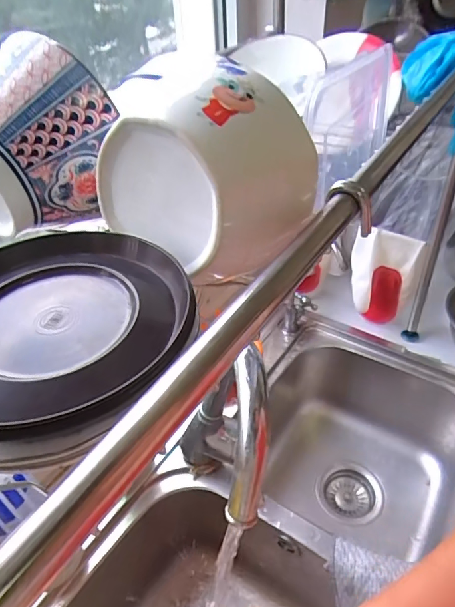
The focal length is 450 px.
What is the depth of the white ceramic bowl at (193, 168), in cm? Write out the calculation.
Edges: (207, 57), (207, 284)
Actual size ≈ 11.7 cm
Size in pixels = 284 - 57 = 227 px
Depth = focal length × actual size / size in pixels = 450 × 11.7 / 227 = 23.2 cm
